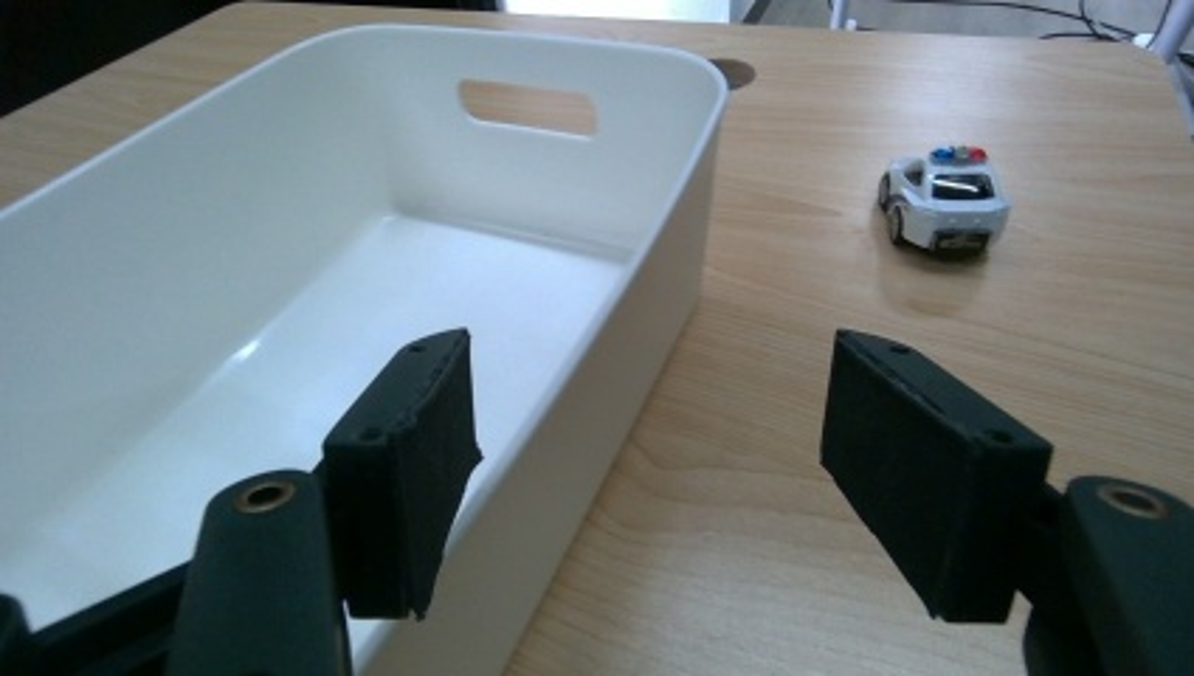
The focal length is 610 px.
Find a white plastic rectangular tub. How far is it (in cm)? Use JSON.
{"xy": [325, 218], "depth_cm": 29.7}
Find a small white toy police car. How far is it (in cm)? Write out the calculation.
Position in the image: (941, 204)
Edges: (944, 147), (944, 252)
Size in pixels = 252 - 147 = 105 px
True size ≈ 4.4 cm
Depth = focal length × true size / size in pixels = 610 × 4.4 / 105 = 25.6 cm
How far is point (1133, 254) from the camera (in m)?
0.255
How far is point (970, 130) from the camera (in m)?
0.329
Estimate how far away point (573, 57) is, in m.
0.242
